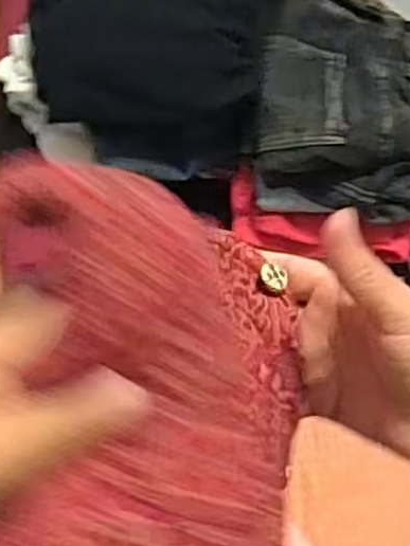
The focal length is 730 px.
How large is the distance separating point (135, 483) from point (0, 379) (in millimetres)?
66

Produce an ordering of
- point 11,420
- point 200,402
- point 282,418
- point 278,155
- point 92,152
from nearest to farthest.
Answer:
point 11,420 → point 200,402 → point 282,418 → point 278,155 → point 92,152

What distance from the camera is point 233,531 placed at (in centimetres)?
29.8

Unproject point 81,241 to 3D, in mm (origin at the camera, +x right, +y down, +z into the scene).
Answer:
(-45, -11, 265)

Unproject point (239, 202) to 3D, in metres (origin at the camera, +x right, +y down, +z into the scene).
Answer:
(0.039, -0.078, 0.804)

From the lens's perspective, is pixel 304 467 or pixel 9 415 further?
pixel 304 467

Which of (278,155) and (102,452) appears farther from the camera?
(278,155)

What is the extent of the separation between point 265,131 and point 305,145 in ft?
0.14

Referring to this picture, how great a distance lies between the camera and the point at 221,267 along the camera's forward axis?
0.39 meters

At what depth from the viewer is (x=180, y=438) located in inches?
11.56

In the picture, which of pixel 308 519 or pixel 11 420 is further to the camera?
pixel 308 519

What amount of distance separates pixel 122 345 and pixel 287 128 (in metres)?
0.48

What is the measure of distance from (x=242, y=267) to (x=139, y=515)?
0.485 feet

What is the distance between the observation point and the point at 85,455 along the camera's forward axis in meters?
0.28

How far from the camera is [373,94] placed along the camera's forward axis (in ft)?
2.45

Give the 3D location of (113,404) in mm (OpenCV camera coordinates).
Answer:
(-35, 51, 283)

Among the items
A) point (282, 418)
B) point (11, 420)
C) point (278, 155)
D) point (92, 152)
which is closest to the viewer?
point (11, 420)

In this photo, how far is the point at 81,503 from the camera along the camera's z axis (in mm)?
277

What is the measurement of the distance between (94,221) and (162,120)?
1.703 ft

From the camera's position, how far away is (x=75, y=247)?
266 millimetres

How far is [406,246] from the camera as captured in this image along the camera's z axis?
30.06 inches

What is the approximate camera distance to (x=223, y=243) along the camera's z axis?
395 mm

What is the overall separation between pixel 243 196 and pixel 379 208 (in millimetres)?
152
